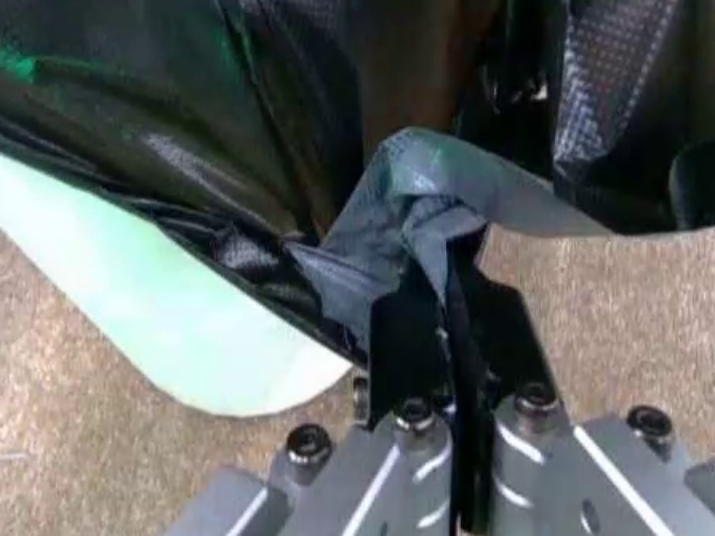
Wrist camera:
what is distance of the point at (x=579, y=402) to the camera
342 mm from the camera.
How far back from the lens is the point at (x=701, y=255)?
Depth: 385 mm.
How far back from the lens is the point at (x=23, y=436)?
It's about 317 mm away.
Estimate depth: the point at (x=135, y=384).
It's roughly 330 mm from the lens.
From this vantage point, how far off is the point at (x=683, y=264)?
Roughly 382 mm from the viewpoint.
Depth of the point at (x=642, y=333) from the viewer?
About 361 mm.
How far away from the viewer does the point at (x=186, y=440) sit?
Roughly 317 mm.
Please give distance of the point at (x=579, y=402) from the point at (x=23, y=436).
Estimated: 351 mm.
